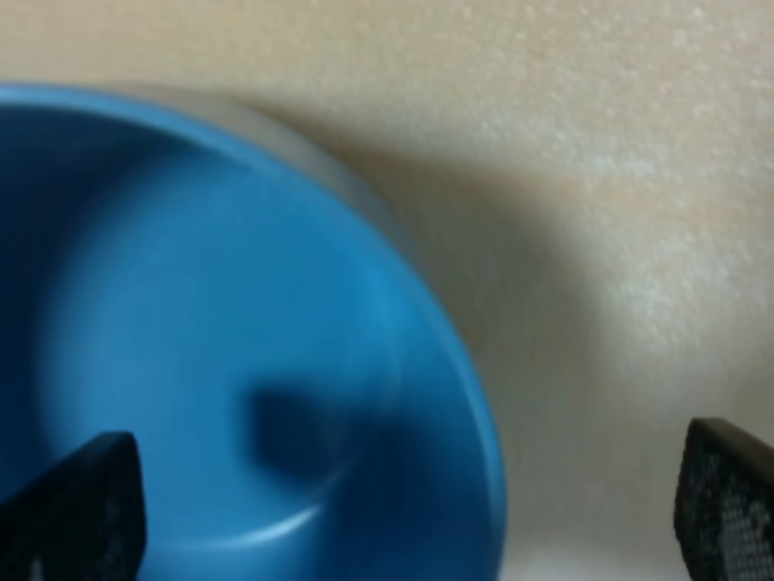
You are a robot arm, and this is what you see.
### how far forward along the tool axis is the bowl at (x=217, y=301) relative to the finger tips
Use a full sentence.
For the fingertips to be even with the bowl at (x=217, y=301), the arm must advance 3.5 cm.

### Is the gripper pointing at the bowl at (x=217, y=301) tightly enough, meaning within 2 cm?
no

